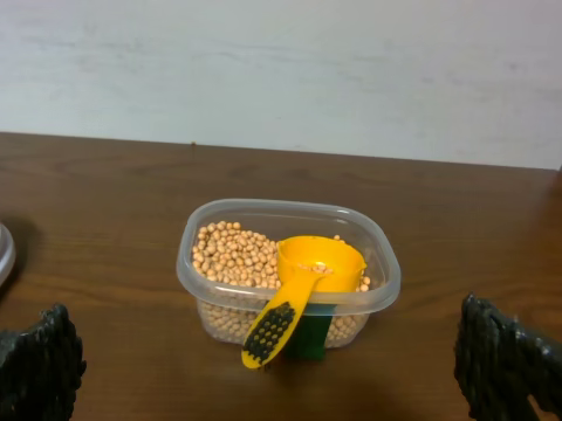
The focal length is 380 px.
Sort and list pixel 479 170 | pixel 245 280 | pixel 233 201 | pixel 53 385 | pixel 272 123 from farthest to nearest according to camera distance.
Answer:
pixel 479 170
pixel 272 123
pixel 233 201
pixel 245 280
pixel 53 385

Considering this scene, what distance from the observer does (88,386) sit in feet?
0.799

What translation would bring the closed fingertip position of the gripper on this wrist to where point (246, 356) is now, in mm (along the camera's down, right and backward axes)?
(36, -11, -88)

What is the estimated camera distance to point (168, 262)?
1.172ft

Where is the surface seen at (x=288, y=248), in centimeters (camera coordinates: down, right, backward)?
(3.1, 0.6, -30.9)

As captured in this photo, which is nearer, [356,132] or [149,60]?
[149,60]

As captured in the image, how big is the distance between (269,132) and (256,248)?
13.05 inches

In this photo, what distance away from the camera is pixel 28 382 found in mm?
76

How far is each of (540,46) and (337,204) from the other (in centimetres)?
39.7

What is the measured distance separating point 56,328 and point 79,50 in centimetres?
54.6

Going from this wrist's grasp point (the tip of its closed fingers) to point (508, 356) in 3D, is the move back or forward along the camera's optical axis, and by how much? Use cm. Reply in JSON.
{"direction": "back", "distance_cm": 2.0}

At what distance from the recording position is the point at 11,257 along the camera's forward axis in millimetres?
309

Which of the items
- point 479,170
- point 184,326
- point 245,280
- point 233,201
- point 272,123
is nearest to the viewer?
point 245,280

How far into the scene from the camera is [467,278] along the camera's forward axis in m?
0.393

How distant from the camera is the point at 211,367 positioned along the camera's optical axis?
0.268m

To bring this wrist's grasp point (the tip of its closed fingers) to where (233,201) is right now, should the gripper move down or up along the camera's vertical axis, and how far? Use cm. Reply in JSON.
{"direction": "up", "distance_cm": 4.2}

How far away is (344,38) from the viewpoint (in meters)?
0.543

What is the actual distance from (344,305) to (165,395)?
132 mm

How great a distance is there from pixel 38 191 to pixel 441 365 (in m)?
0.457

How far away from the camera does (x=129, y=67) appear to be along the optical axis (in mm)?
531

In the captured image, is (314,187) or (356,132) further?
(356,132)

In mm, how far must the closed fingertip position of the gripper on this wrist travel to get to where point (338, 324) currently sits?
183

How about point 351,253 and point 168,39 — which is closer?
point 351,253

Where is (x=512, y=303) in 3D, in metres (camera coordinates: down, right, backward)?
(0.088, 0.218, -0.370)

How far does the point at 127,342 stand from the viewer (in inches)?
10.90

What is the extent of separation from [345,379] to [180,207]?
265 mm

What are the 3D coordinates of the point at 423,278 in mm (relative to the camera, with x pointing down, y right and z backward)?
(68, 140, -383)
